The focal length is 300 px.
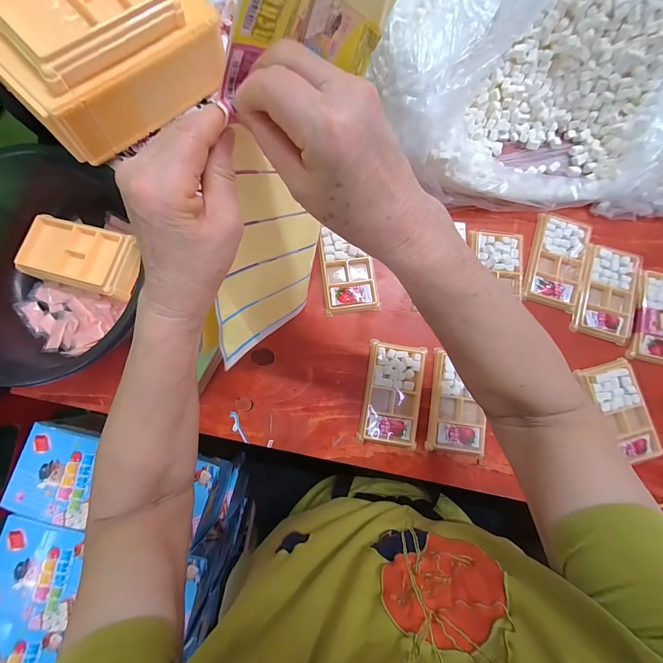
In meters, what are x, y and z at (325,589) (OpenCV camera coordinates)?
(-0.005, 0.215, 0.251)

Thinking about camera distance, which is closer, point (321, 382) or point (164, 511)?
point (164, 511)

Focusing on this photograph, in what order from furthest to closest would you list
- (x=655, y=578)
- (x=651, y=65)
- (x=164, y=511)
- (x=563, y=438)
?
1. (x=651, y=65)
2. (x=164, y=511)
3. (x=563, y=438)
4. (x=655, y=578)

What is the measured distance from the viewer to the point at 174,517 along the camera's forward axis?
0.272 metres

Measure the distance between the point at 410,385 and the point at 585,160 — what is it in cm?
44.3

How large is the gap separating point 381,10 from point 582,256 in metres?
0.420

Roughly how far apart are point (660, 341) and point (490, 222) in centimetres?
29.6

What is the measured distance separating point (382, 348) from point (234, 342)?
20.7 cm

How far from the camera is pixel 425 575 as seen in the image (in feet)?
0.812

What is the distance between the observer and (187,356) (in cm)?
23.2

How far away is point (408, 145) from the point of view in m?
0.355

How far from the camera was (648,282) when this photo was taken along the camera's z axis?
1.453ft

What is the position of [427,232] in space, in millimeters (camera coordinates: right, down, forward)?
(62, -64, 191)

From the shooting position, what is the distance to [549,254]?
438 millimetres

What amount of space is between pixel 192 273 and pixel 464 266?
18.2 cm

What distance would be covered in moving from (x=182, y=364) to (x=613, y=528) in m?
0.313

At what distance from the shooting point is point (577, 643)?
0.168m

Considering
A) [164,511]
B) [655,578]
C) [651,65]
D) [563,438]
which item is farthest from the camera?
[651,65]

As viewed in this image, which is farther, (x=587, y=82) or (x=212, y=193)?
(x=587, y=82)

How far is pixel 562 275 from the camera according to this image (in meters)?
0.442

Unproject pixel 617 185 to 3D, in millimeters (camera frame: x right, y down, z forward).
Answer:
(418, -212, 434)

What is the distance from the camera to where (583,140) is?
464 mm
